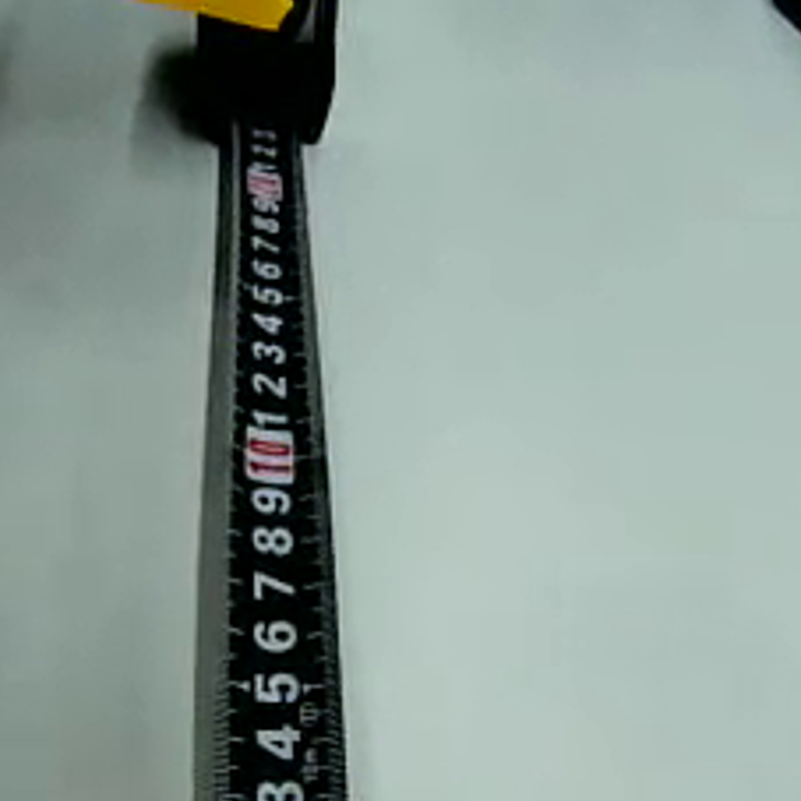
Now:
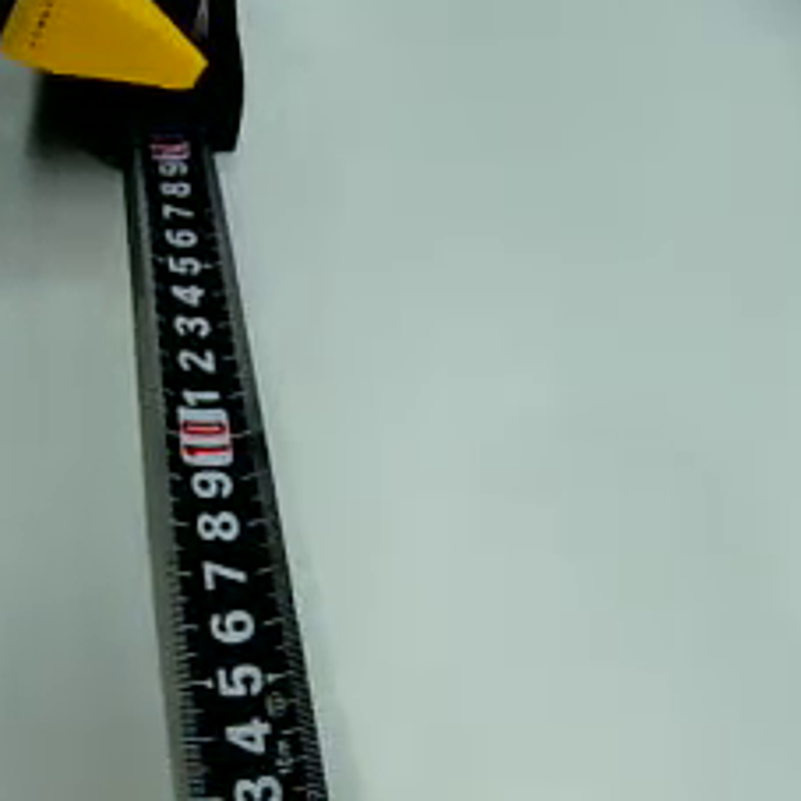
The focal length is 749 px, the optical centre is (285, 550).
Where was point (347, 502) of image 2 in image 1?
[385, 447]
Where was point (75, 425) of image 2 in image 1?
[151, 354]
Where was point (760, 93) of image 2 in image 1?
[795, 176]
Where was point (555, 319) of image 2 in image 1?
[585, 329]
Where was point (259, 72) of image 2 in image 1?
[348, 99]
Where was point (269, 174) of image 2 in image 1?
[348, 181]
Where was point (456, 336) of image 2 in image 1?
[496, 331]
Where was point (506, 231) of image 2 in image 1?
[550, 254]
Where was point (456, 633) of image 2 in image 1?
[471, 569]
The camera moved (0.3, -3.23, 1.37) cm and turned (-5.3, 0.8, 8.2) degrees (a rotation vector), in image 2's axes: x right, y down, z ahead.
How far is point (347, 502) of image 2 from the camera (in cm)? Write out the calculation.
In image 1: (385, 447)
Lens distortion: small
Without the rotation = (385, 447) rotated by (5.3, -0.8, -8.2) degrees = (355, 363)
Shift in y = 363 - 502 = -139 px
Pixels from centre = 363 - 550 = -187 px
Depth = (focal length × move down - pixels from centre × move ahead) / shift = (749 × (-3.23) - (-187) × 1.37) / (-139) = (-2419.27 - (-256.19)) / (-139) = -2163.08 / (-139) = 15.6 cm
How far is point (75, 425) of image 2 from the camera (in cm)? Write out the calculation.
In image 1: (151, 354)
Lens distortion: small
Without the rotation = (151, 354) rotated by (5.3, -0.8, -8.2) degrees = (104, 300)
Shift in y = 300 - 425 = -125 px
Pixels from centre = 300 - 550 = -250 px
Depth = (focal length × move down - pixels from centre × move ahead) / shift = (749 × (-3.23) - (-250) × 1.37) / (-125) = (-2419.27 - (-342.5)) / (-125) = -2076.77 / (-125) = 16.6 cm
